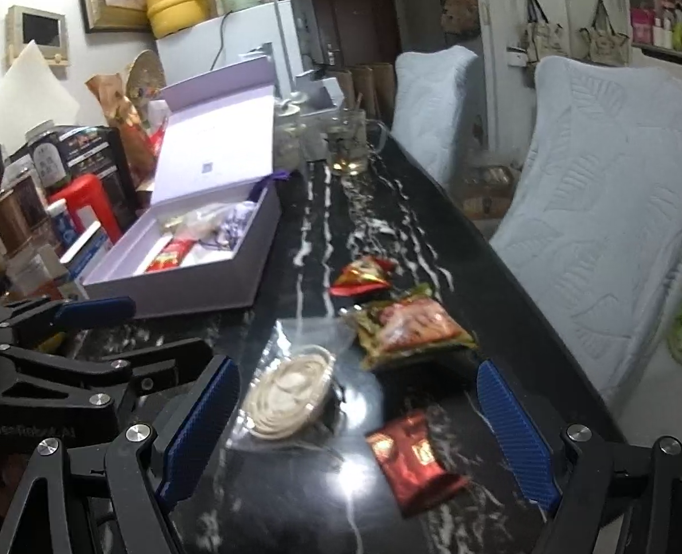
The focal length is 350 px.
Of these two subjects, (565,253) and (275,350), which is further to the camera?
(565,253)

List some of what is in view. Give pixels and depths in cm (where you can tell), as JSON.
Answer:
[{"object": "coiled white cord", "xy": [291, 388]}, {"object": "red stool", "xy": [88, 208], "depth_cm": 42.8}, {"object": "dark red packet", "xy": [415, 460], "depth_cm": 18.8}, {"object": "open lilac box", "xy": [206, 287], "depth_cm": 34.9}, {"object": "red-orange packet", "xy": [360, 274], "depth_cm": 30.8}, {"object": "yellow-red snack bag", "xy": [406, 325], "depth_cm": 23.7}]

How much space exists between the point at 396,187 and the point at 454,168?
11.78 inches

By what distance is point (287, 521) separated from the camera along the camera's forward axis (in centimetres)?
17.8

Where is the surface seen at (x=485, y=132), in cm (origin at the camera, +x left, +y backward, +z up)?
(-89.3, -193.4, 90.0)

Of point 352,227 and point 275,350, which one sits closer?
point 275,350

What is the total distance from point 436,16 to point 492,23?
58.19 inches

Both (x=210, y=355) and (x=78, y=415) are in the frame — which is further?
(x=210, y=355)

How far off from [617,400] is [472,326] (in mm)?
330

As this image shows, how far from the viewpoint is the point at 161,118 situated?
2.307 feet

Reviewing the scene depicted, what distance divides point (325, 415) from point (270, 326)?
0.12 metres

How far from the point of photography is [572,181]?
472 mm

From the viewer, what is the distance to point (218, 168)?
1.718 feet

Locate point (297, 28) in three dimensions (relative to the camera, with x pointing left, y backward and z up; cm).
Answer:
(16.4, -100.0, 85.6)

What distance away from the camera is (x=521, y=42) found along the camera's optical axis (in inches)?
60.40

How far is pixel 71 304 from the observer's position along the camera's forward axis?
6.60 inches

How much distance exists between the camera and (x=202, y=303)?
362 millimetres

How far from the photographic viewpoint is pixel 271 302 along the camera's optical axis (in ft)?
1.18
